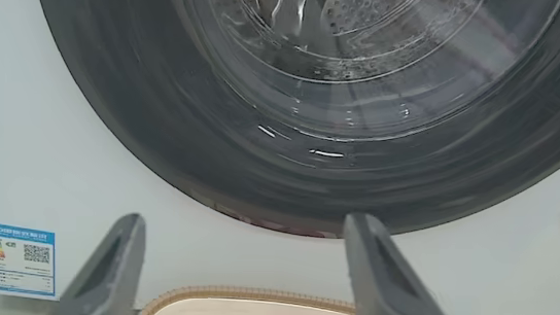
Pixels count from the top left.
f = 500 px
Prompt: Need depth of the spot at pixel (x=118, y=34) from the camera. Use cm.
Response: 37.6 cm

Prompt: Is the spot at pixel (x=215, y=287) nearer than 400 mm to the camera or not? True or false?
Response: false

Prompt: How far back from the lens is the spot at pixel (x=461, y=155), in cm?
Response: 46.6 cm

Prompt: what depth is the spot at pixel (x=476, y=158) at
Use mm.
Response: 465 mm

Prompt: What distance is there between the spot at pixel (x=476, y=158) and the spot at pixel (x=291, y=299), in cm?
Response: 22.8 cm

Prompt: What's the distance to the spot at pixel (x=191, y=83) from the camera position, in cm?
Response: 41.4 cm

